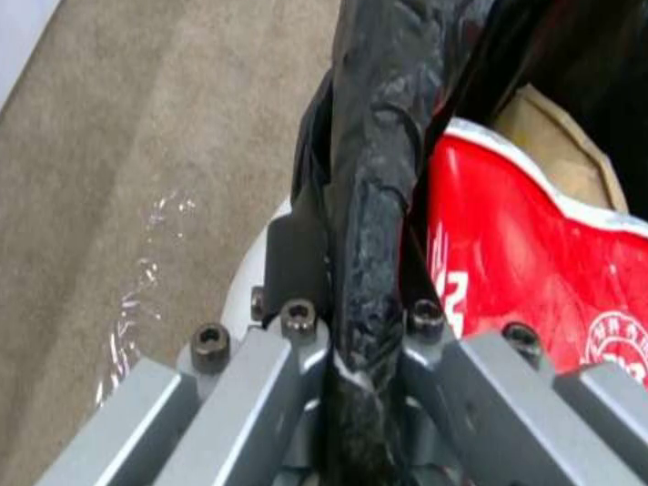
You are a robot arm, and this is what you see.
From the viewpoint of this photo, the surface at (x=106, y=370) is 447 mm away.
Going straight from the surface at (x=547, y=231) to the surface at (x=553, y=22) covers 64 mm.
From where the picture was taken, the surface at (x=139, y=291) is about 474 mm away.
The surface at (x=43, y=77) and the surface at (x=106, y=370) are 276 mm apart.
